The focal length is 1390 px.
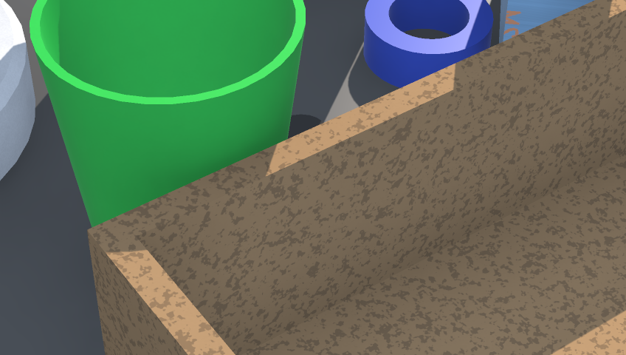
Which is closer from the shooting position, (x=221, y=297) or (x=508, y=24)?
(x=221, y=297)

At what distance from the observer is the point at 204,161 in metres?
0.40

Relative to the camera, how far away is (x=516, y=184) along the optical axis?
481 mm

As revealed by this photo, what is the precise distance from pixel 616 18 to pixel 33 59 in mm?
234

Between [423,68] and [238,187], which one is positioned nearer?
[238,187]

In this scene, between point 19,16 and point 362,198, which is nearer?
point 362,198

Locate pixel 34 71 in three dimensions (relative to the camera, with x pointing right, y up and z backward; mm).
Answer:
(-111, 42, -552)

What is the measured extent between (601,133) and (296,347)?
13.8 cm

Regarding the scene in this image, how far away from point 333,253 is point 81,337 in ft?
0.28

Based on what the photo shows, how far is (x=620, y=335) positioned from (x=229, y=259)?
0.436 feet

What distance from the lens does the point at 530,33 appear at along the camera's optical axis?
44.8cm

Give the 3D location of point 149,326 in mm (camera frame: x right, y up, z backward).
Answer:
(-43, -39, -368)

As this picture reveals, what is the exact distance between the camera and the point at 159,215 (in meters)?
0.39

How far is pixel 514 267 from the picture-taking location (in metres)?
0.47

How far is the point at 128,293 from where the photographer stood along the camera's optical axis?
14.66 inches

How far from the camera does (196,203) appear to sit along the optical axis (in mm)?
390

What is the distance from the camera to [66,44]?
1.416 feet
